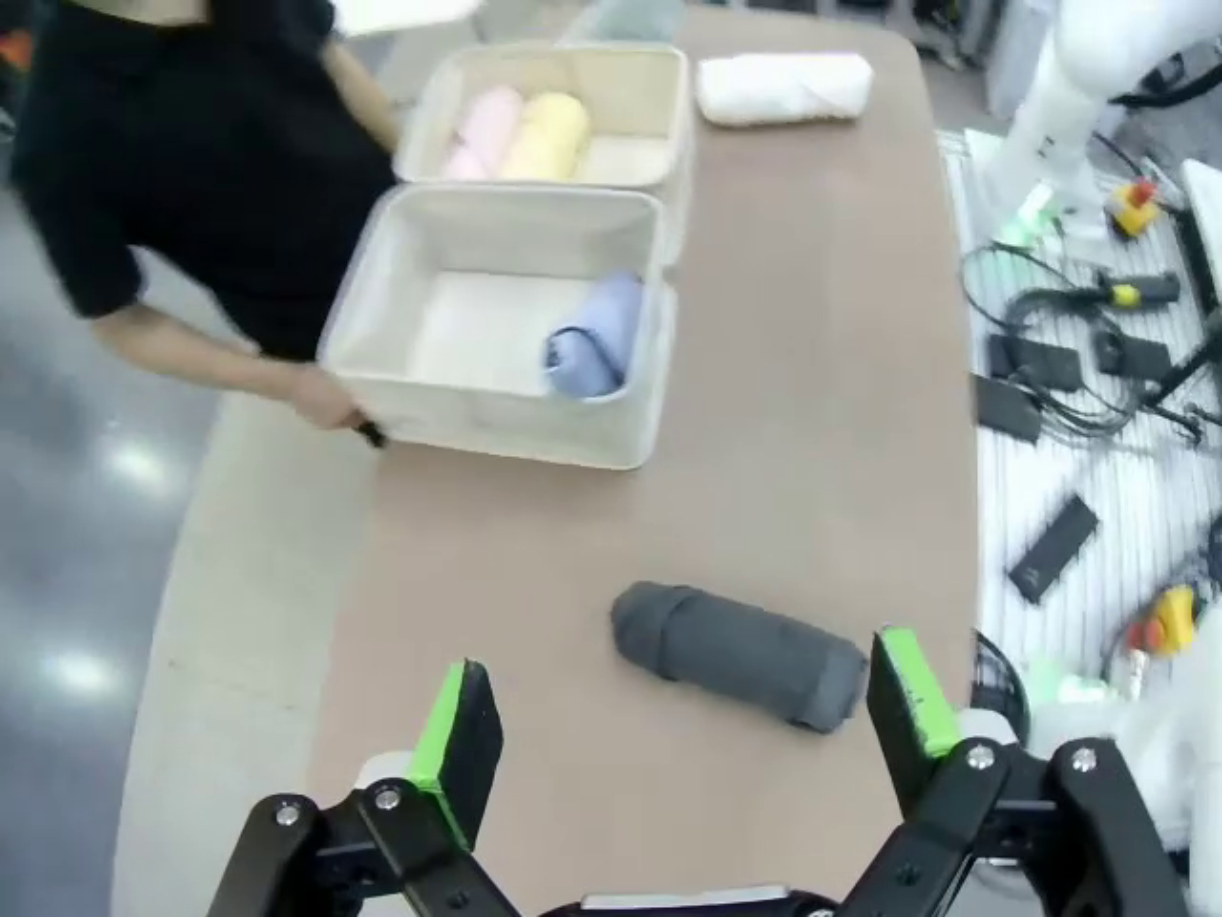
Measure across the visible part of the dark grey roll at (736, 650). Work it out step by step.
Physical size ≈ 7.7 cm
Edges: (720, 696), (752, 606)
Apparent size = √((752 - 720)² + (696 - 606)²) = 96 px
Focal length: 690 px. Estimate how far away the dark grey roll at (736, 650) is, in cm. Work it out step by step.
Distance = focal length · physical size / apparent size = 690 · 7.7 / 96 = 55.3 cm
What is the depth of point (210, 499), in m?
1.682
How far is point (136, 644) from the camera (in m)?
1.566
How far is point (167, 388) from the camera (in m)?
1.841
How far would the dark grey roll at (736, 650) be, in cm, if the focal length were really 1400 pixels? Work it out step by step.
Distance = focal length · physical size / apparent size = 1400 · 7.7 / 96 = 112.3 cm
